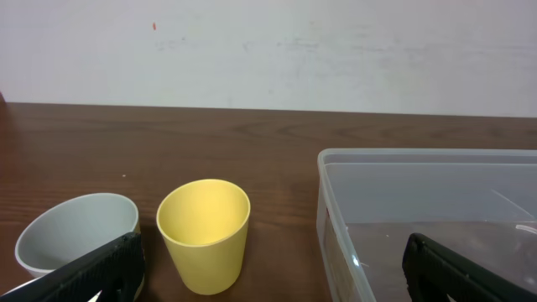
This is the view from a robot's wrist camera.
Suppose a detector swapped the horizontal pixel positions of the yellow cup at 204,210 and the white cup at 90,219, with x growing rightward. Would the x-value it gives the yellow cup at 204,210 be too large or too small? Too small.
Which of the gripper's sides, left or right, faces away from the yellow cup at 204,210 from the wrist camera's view? Right.
